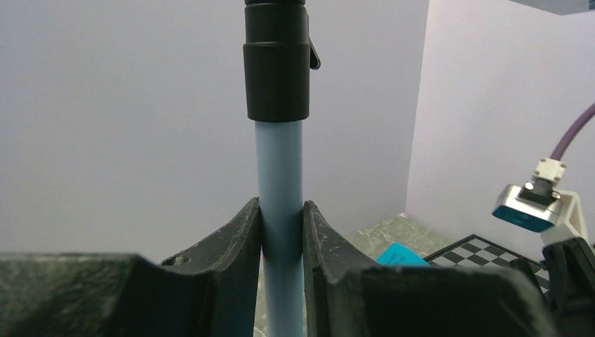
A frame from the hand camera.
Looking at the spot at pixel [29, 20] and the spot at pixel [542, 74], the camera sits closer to the spot at pixel [29, 20].
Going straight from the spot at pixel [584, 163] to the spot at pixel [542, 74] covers 18.6cm.
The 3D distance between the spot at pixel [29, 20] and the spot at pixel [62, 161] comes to 18.8cm.
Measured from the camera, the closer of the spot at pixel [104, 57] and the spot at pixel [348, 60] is the spot at pixel [104, 57].
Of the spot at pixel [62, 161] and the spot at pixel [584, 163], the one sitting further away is the spot at pixel [584, 163].
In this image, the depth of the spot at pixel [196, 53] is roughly 50.3cm.
